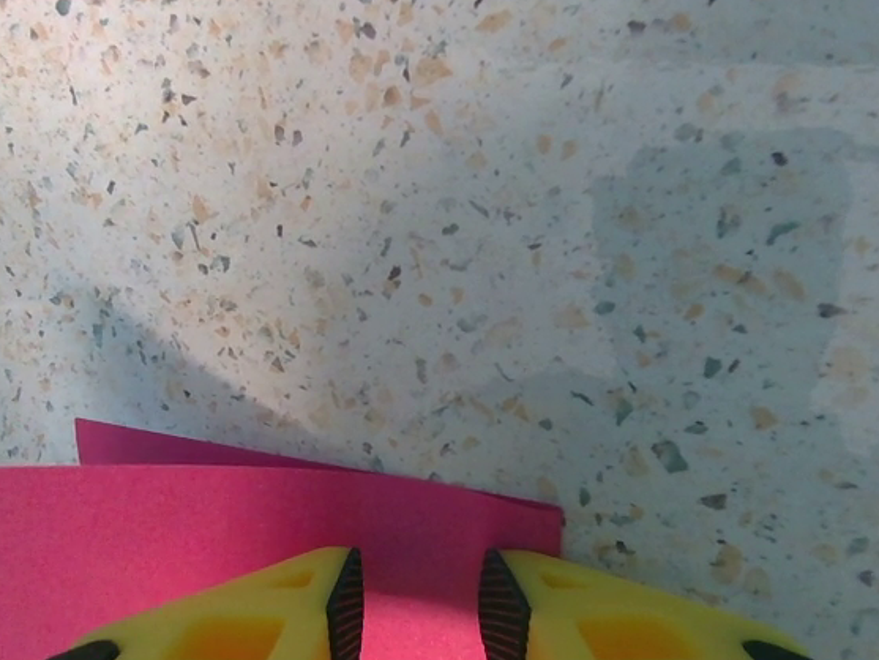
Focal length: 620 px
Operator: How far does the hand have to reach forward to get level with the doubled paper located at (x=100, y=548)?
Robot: 2.0 cm
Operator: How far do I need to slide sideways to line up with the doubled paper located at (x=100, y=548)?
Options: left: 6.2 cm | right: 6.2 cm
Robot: left: 6.2 cm
